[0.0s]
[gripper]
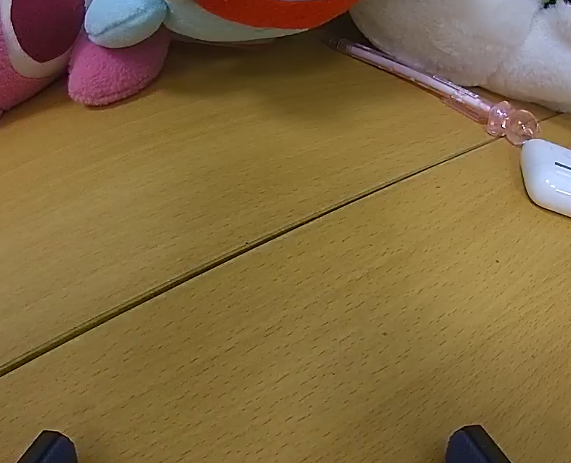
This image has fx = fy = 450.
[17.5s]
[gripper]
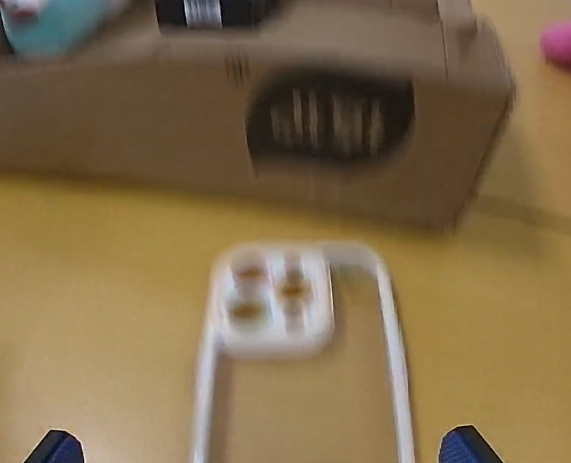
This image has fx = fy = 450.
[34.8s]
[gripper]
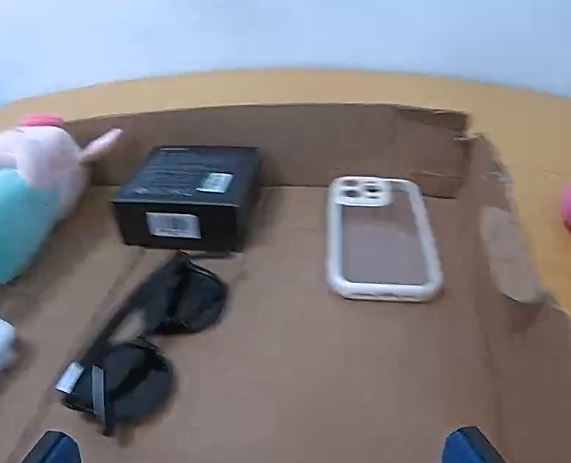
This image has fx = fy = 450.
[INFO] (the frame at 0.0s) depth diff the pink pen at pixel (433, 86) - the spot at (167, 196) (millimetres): 67
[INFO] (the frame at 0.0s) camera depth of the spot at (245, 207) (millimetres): 172
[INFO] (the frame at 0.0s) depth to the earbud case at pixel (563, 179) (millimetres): 175
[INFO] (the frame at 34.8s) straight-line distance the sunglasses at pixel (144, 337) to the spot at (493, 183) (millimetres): 254
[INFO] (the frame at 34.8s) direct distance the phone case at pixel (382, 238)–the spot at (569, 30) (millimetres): 722
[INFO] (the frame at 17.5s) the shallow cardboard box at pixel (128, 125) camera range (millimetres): 206
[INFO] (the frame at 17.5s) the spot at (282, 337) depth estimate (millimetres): 162
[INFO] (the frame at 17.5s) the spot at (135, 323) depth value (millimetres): 181
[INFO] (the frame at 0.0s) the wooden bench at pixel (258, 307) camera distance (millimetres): 139
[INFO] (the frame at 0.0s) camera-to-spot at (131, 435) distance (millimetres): 107
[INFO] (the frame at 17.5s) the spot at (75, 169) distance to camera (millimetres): 239
